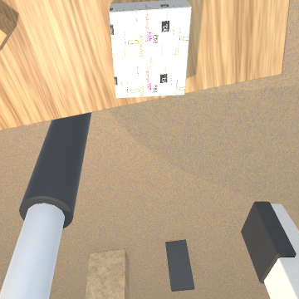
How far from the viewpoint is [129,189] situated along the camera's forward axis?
1.566m

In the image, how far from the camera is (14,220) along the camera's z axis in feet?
5.493

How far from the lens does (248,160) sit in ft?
4.875

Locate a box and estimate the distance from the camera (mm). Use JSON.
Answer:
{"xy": [150, 47], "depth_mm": 302}

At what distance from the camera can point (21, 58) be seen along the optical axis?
0.334 meters

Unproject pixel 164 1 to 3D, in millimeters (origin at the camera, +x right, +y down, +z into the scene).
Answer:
(15, -151, 305)

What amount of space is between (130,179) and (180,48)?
124.6 cm

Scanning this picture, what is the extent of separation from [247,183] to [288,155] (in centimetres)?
24.3

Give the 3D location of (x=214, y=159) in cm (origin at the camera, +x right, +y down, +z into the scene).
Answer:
(31.2, 5.1, 147.0)

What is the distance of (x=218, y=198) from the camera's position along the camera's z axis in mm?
1642

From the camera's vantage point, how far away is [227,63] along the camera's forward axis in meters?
0.358

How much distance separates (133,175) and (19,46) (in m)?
1.207

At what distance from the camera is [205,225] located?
1.785 m

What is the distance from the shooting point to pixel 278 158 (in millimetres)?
1491

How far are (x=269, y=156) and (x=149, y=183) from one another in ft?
1.933
